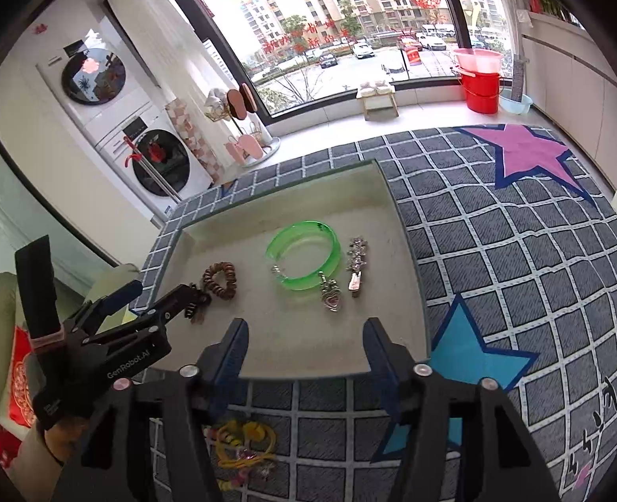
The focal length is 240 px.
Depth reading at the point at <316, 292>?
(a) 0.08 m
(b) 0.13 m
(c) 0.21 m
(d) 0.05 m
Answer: c
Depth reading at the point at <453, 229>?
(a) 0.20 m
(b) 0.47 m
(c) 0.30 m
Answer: a
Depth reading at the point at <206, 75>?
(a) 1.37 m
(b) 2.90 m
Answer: a
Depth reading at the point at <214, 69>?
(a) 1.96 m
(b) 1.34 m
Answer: b
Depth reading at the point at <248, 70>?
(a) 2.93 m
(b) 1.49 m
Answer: b
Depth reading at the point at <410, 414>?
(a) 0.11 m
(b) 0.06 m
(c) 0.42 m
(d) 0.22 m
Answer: b
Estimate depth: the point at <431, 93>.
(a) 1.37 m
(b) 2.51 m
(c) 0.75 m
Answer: a
